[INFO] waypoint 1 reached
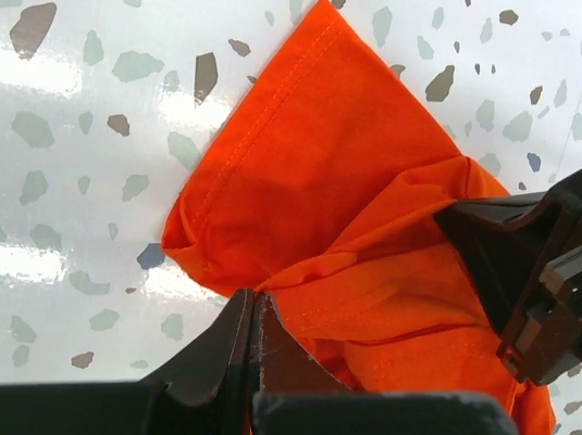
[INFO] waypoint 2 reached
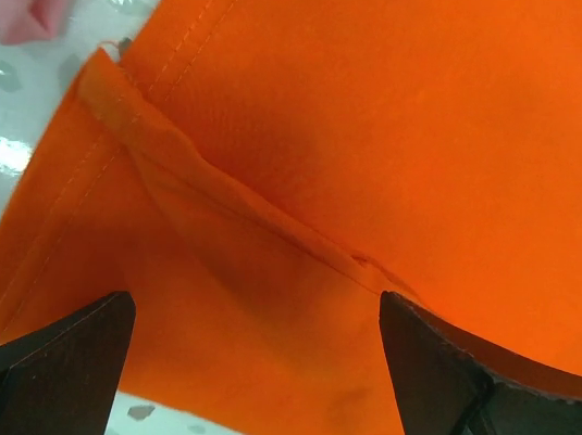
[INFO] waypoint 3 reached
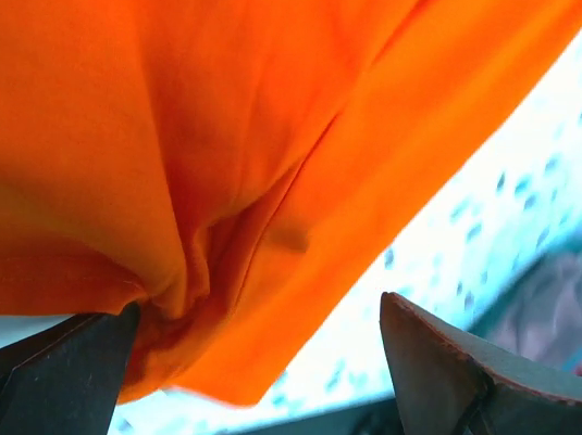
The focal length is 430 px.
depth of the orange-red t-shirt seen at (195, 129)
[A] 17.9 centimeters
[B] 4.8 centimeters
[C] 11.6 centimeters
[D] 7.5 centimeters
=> C
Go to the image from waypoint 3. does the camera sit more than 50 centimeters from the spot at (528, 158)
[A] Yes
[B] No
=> B
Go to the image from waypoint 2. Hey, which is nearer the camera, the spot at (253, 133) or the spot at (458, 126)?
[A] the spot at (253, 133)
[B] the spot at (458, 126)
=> A
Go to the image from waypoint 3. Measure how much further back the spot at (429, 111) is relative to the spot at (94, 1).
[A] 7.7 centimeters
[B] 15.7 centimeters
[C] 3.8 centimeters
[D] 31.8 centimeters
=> A
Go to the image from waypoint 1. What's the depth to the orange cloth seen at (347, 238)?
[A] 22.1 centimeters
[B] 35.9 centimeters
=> A
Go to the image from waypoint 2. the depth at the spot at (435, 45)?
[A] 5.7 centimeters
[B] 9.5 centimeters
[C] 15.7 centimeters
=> C
